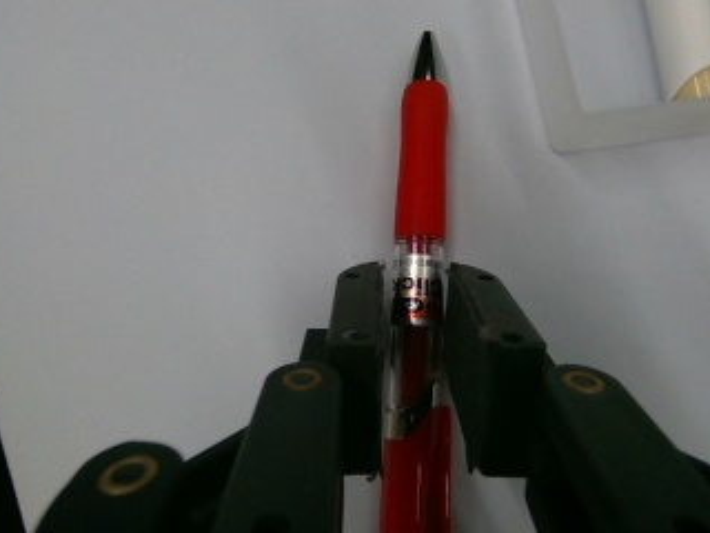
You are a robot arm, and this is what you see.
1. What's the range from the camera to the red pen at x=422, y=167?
It's 11.2 centimeters away.
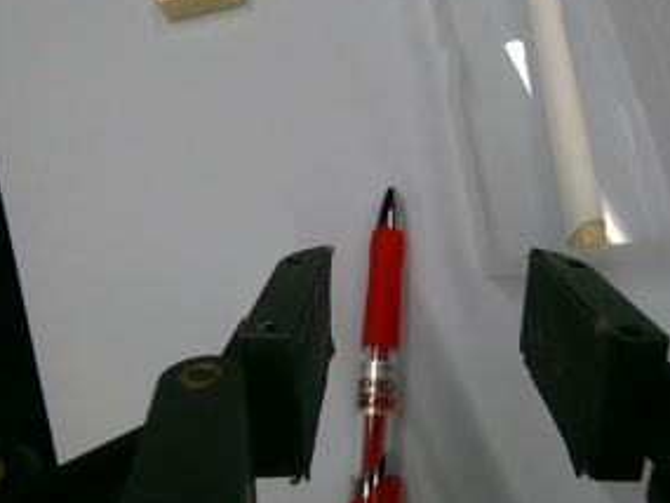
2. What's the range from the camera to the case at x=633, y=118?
It's 17.4 centimeters away.
